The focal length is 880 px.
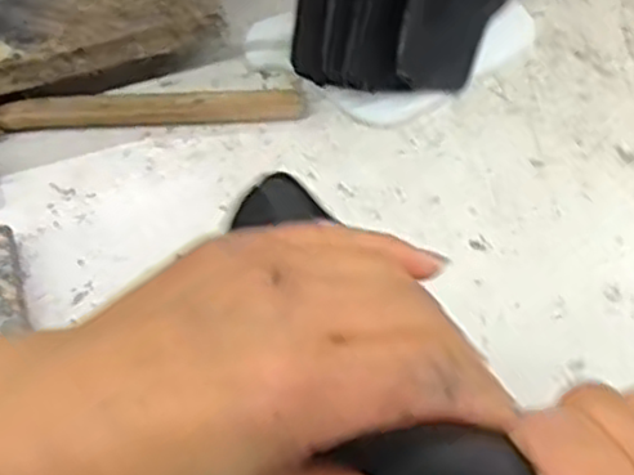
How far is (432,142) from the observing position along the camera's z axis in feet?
1.984

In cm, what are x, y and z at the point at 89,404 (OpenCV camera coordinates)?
(-5.5, 4.0, 21.8)

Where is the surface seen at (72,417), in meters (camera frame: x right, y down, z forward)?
(-0.059, 0.044, 0.219)

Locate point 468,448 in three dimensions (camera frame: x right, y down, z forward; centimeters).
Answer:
(4.1, 5.7, 23.9)

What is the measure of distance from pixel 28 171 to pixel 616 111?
412 mm

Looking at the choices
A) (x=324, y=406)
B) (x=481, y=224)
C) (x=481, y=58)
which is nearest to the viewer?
(x=324, y=406)

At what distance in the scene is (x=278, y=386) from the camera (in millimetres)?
202

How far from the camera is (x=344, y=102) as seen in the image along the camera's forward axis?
622 millimetres

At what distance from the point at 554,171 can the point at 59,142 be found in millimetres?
340

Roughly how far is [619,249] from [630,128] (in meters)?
0.102

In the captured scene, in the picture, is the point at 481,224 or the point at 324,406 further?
the point at 481,224

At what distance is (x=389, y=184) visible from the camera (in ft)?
1.931

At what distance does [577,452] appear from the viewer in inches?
8.93

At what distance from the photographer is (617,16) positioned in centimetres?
66.4

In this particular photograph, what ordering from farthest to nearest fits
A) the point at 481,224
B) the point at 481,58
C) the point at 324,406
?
the point at 481,58 → the point at 481,224 → the point at 324,406

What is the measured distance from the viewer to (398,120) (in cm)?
61.3

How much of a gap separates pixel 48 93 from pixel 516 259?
337mm

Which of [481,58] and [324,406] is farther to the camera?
[481,58]

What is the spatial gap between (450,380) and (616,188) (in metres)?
0.409

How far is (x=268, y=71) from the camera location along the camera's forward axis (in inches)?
25.31

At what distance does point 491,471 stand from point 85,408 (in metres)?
0.107

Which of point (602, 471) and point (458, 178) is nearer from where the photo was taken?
point (602, 471)

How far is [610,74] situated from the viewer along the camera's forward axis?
2.095 feet
